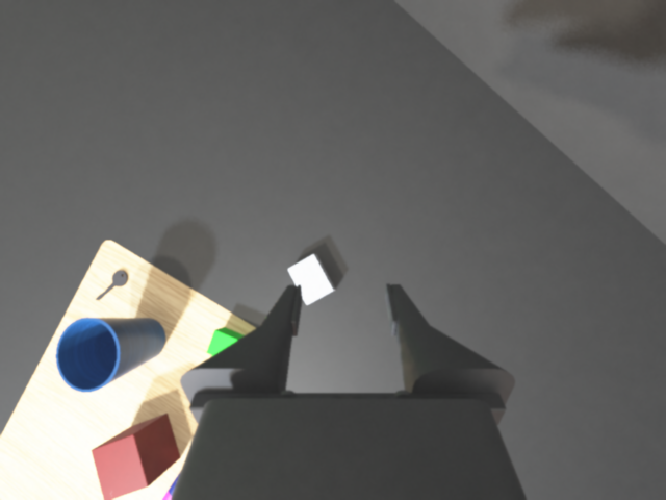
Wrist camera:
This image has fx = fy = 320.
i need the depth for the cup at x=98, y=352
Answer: 35.4 cm
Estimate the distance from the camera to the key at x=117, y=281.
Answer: 40.1 cm
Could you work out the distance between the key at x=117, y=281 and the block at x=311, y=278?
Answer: 25.5 cm
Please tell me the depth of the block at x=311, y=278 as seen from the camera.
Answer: 34.8 cm
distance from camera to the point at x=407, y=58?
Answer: 37.1 cm
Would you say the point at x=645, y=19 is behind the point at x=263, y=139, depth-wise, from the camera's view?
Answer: no
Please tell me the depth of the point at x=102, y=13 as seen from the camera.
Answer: 44.4 cm
